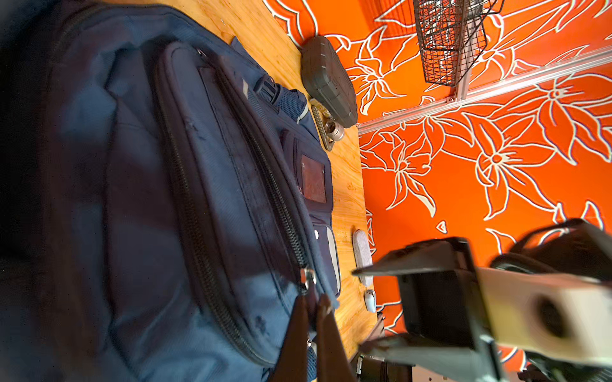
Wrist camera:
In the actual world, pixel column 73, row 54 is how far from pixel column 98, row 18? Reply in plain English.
About 3.3 centimetres.
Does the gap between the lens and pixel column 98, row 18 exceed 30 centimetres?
no
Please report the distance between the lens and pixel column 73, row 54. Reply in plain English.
Its depth is about 12.2 centimetres.
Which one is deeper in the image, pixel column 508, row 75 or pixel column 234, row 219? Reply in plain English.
Pixel column 508, row 75.
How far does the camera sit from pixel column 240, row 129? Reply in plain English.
About 16.3 centimetres.
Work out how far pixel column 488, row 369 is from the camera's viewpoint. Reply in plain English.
Depth: 14.5 centimetres.
